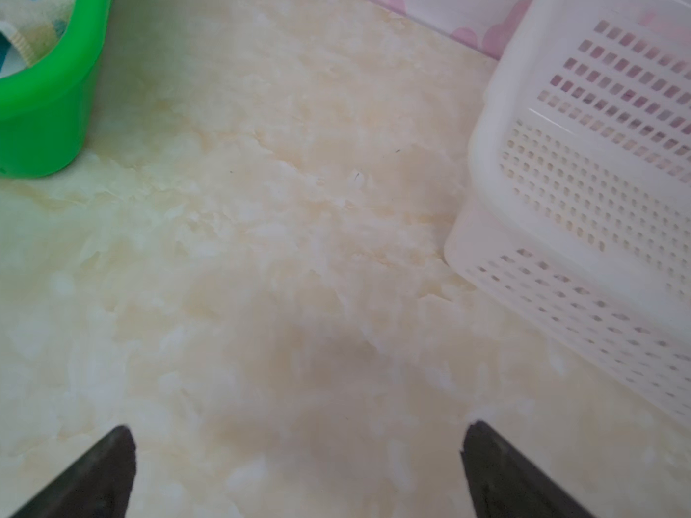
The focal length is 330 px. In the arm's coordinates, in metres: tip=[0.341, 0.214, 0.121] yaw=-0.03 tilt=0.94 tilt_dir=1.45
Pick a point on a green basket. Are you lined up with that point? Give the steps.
Green basket: pixel (10, 126)
Spot straight below the gripper: (270, 436)
Gap right in the picture ≈ -0.150 m
Gap up in the picture ≈ 0.143 m
Picture right, in the arm's axes = (cos(yaw), sin(yaw)) = (cos(-0.03), sin(-0.03)) = (1.000, -0.030)
Picture up, in the arm's axes = (-sin(yaw), cos(yaw)) = (0.030, 1.000)
Move = gap right × picture right + gap up × picture up = -0.150 × (1.000, -0.030) + 0.143 × (0.030, 1.000) = (-0.146, 0.147) m
Target = tip + move = (0.341, 0.214) + (-0.146, 0.147) = (0.195, 0.361) m
Length of the move = √((-0.146)² + 0.147²) = 0.207 m
Lined up (within 0.02 m)? 0.207 ≥ 0.02, so no
